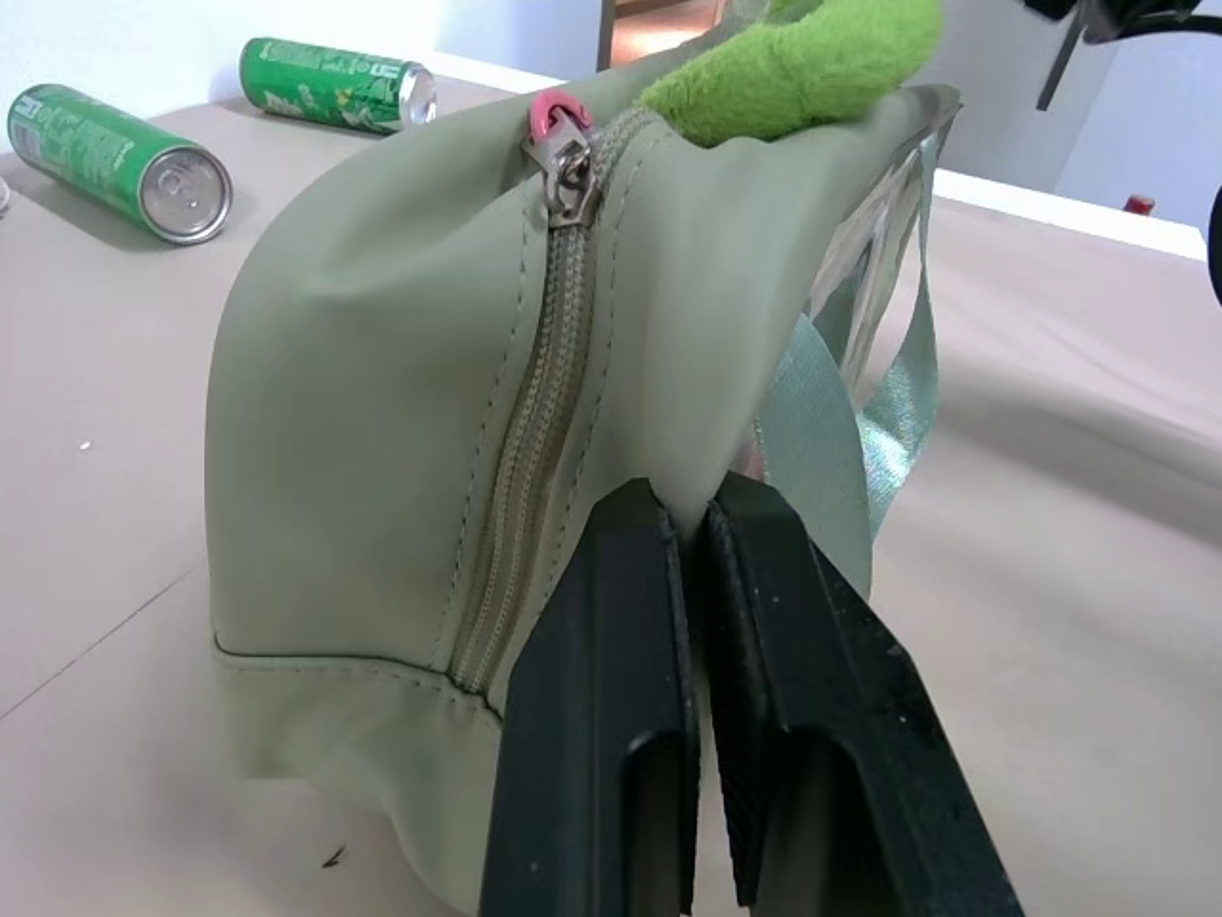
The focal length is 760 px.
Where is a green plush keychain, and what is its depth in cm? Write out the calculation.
Location: (812, 65)
Endpoints: (641, 100), (941, 30)
Size in the image = √((941 - 641)² + (100 - 30)²) = 308 px
True size ≈ 4.5 cm
Distance from the camera = focal length × true size / size in the image = 760 × 4.5 / 308 = 11.1 cm
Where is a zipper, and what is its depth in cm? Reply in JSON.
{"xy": [575, 157], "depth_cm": 10.5}
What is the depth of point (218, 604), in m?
0.131
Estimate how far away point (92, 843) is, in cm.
17.4
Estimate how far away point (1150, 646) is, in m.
0.256
